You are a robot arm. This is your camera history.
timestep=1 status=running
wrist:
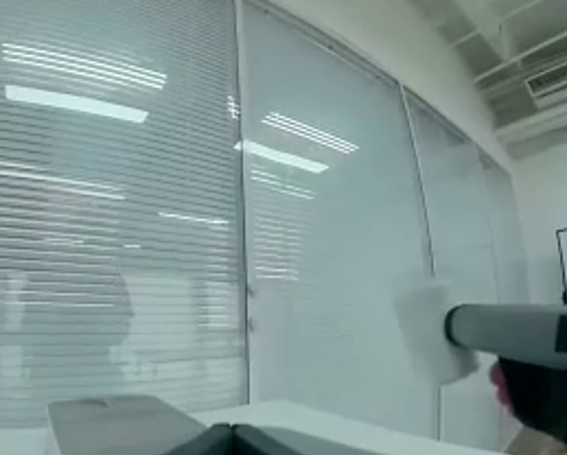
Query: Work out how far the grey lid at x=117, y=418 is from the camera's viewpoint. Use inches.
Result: 14.9 inches
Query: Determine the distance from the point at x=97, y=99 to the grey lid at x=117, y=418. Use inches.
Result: 29.4 inches
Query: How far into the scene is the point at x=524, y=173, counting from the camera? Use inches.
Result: 125.8 inches
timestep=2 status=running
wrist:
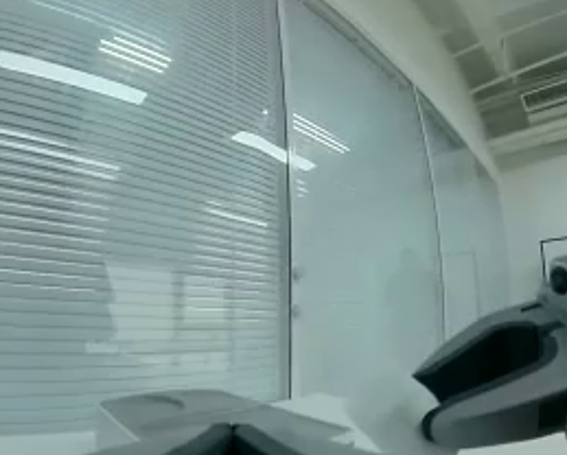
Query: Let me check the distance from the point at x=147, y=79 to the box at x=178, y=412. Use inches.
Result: 25.9 inches
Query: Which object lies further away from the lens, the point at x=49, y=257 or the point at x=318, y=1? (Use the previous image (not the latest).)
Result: the point at x=318, y=1
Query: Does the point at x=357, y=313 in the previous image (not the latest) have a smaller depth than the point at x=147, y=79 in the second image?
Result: nope
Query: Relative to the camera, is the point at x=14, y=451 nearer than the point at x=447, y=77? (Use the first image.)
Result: yep
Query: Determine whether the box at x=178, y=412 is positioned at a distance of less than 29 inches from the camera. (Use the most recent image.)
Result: yep
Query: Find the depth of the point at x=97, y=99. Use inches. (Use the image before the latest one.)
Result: 29.1 inches
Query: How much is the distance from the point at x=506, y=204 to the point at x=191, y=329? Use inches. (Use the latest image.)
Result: 148.6 inches
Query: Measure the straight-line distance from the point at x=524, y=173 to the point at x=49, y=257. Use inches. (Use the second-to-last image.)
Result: 159.2 inches
